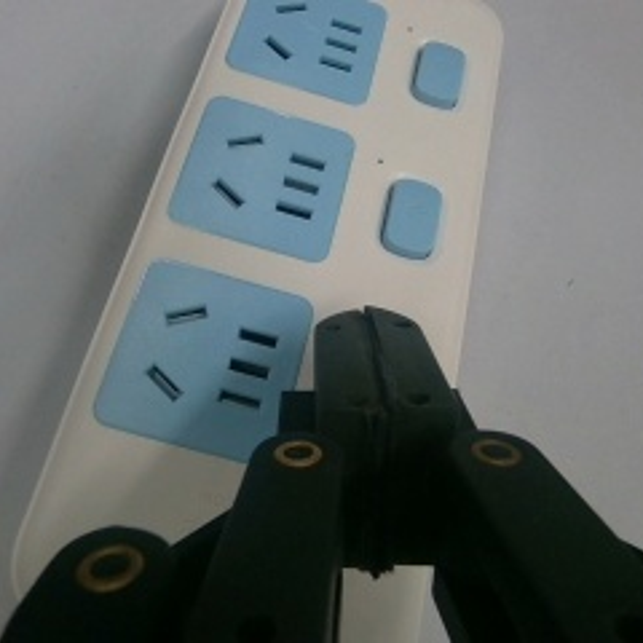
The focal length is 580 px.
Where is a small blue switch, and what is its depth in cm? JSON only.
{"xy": [413, 215], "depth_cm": 12.9}
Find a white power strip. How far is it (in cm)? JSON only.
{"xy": [309, 221], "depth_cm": 12.6}
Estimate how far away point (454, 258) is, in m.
0.129
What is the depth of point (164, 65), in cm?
16.8
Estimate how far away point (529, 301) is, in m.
0.160
